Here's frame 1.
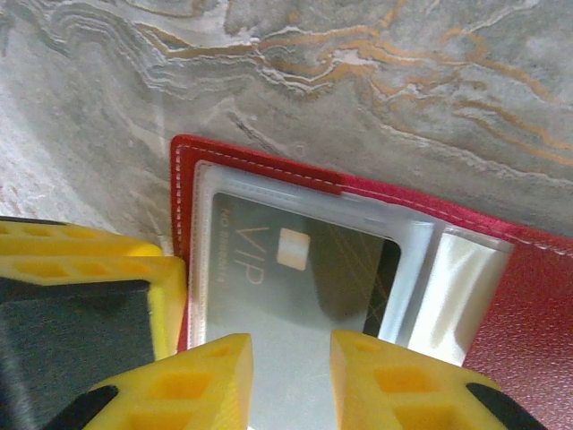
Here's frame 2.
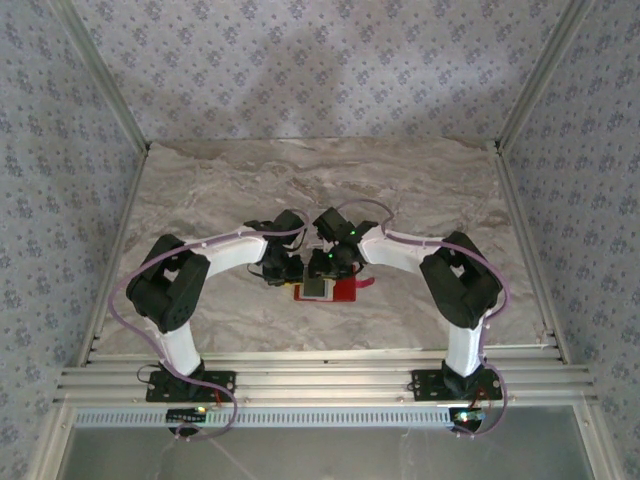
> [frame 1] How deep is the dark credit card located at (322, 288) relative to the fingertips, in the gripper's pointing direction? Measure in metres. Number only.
0.018
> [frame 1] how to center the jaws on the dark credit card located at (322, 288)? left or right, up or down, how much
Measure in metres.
right 0.010 / up 0.006
